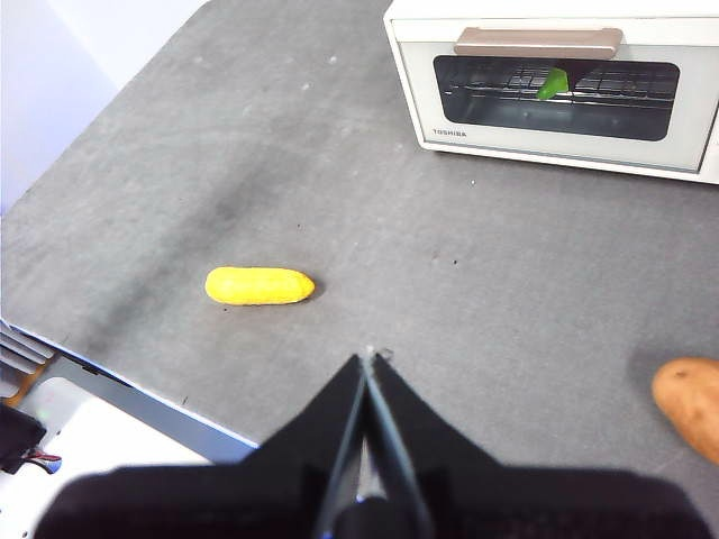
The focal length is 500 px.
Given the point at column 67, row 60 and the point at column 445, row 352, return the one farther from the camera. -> the point at column 67, row 60
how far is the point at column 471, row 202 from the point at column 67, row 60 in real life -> about 144.0 cm
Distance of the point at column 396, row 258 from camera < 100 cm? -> yes
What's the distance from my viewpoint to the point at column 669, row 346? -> about 43.9 cm
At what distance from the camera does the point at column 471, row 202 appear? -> about 58.6 cm
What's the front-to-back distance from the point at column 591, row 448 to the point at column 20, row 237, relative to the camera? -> about 38.9 cm
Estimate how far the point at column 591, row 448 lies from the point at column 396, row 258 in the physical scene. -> about 27.0 cm
